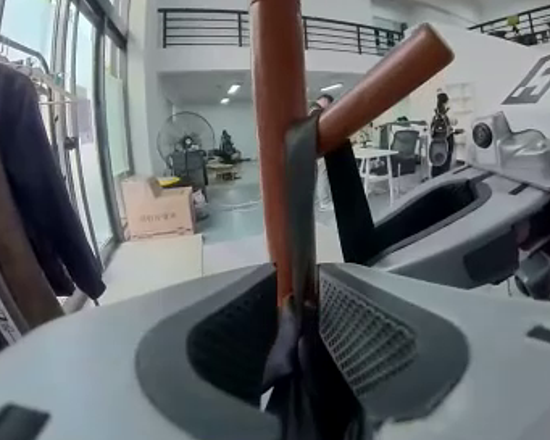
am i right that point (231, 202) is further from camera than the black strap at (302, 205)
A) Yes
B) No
A
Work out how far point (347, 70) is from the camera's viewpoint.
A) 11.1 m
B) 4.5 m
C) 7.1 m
B
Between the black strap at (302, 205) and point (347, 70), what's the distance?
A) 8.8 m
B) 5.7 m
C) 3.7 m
B
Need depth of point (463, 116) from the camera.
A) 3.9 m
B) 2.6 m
A
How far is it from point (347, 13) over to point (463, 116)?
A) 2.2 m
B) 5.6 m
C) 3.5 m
C
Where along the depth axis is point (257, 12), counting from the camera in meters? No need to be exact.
0.1 m.
